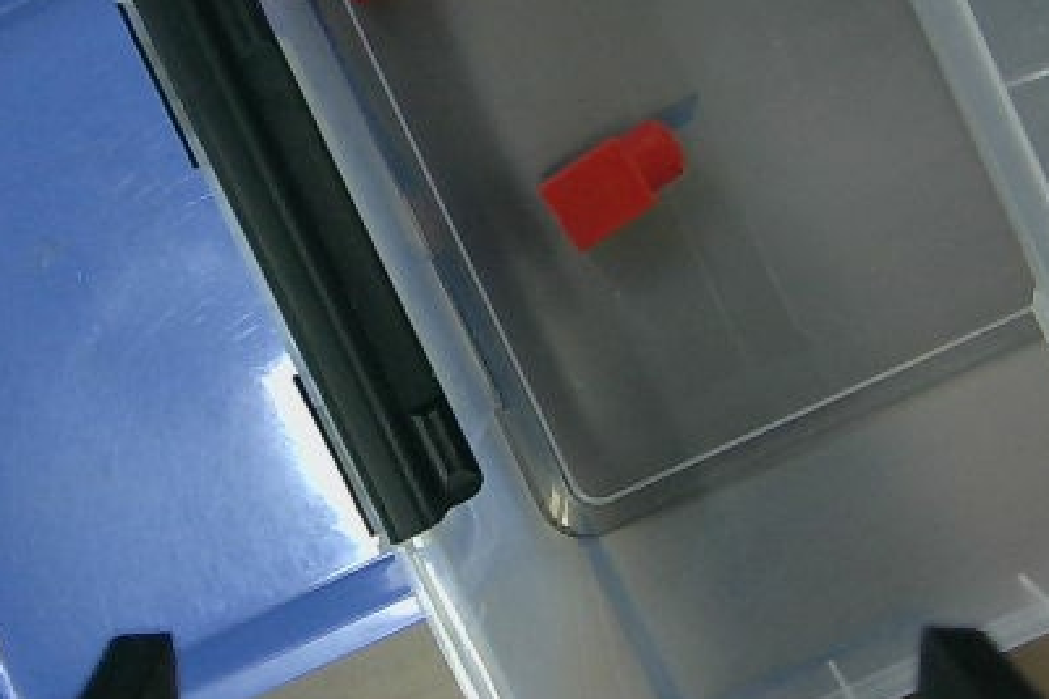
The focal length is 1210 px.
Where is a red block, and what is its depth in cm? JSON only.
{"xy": [605, 189], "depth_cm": 48.2}
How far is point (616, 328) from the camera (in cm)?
51.7
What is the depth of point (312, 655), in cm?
50.8
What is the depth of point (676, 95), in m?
0.512
